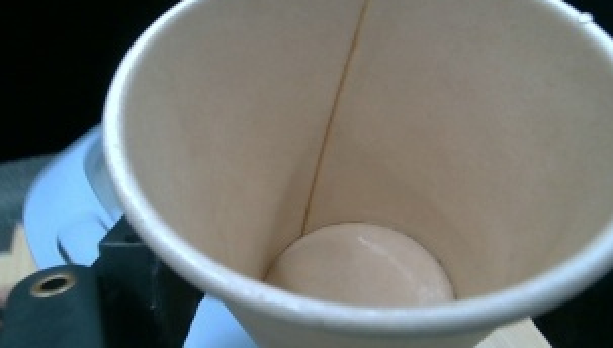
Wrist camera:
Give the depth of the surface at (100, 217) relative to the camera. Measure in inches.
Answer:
8.3 inches
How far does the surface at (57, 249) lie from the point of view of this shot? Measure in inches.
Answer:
8.0 inches
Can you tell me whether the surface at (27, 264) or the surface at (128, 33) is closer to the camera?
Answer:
the surface at (27, 264)
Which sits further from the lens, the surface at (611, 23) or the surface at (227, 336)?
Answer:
the surface at (611, 23)
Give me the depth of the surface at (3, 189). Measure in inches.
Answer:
53.4 inches
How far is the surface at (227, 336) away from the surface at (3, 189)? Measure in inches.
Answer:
58.6 inches
